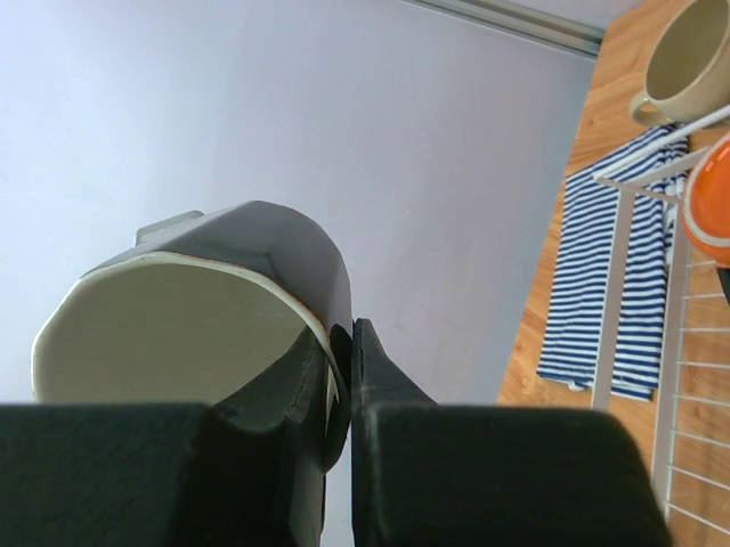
[request] Work out how much farther the spot at column 700, row 280 lies from the camera than the spot at column 171, row 293 does. Use cm. Leave out the unit.
[reply] 25.3
[request] Is the spot at column 460, row 180 more in the foreground than the spot at column 602, row 98? Reply YES or NO.
[reply] NO.
[request] Tell me the distance from the viewpoint to the spot at column 233, row 75. Use cm. Leave out the unit.
[reply] 66.8
